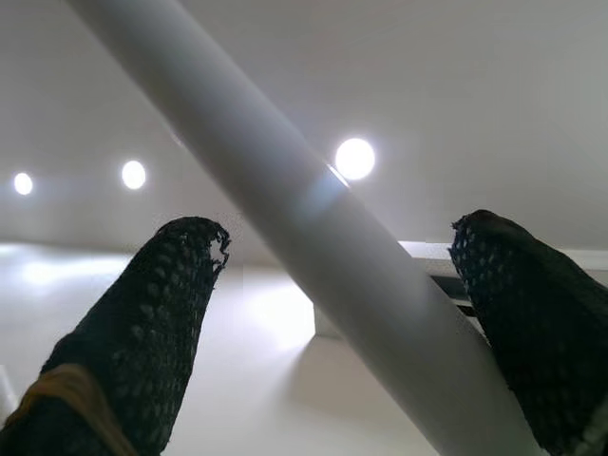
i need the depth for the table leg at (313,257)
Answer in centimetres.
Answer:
Roughly 8.5 cm from the viewpoint.
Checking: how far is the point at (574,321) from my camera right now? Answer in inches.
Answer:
That's 2.4 in.
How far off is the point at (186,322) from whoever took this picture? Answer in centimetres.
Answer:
7.0 cm, roughly.
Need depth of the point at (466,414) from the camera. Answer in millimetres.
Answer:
78 mm or so.
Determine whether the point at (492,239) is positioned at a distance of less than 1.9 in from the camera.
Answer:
No.
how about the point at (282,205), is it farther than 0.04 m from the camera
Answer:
Yes.
